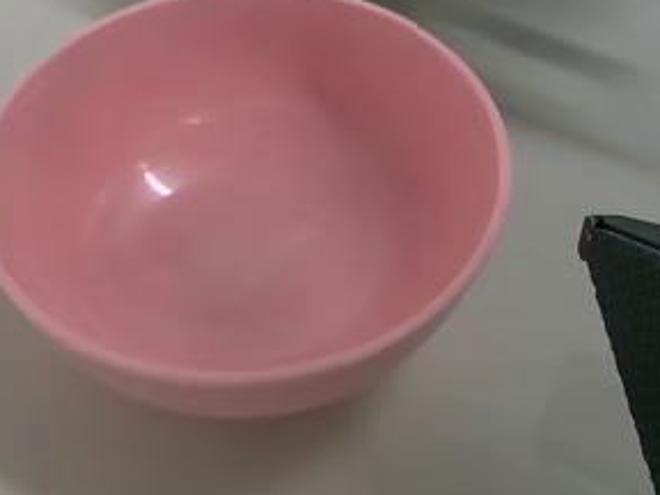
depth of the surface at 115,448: 9 inches.
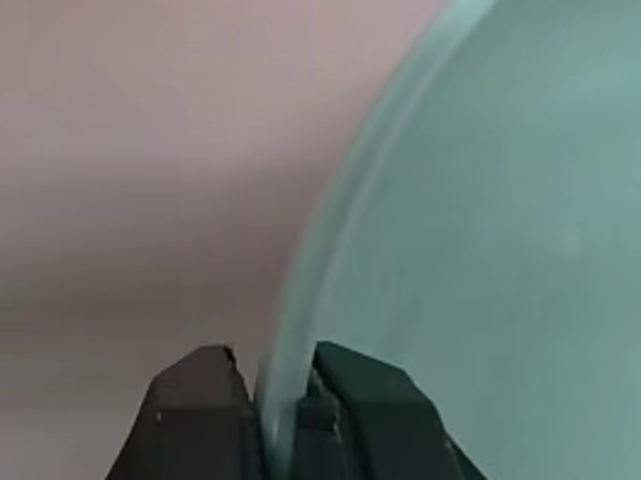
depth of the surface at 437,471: 3 inches.
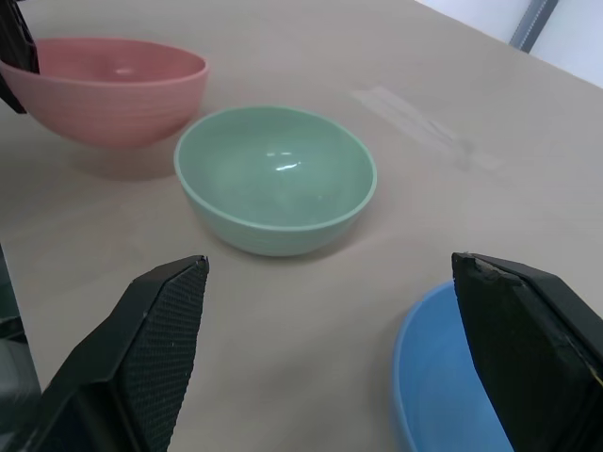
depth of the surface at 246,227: 8 inches.
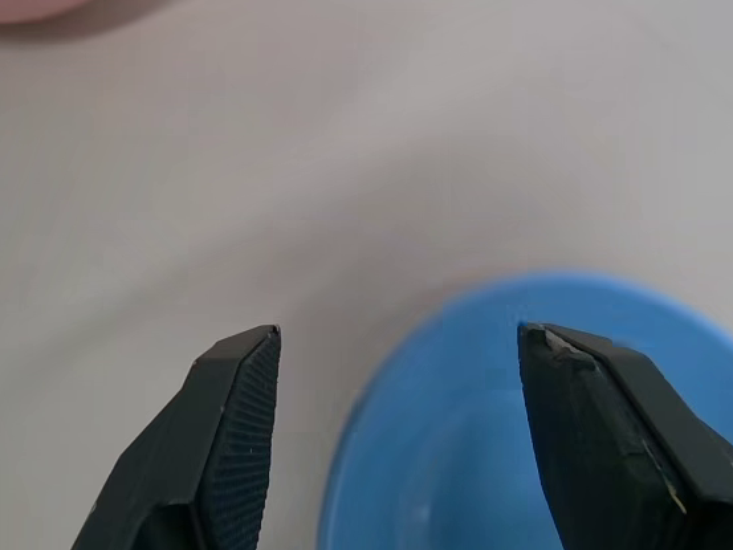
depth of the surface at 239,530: 3 inches.
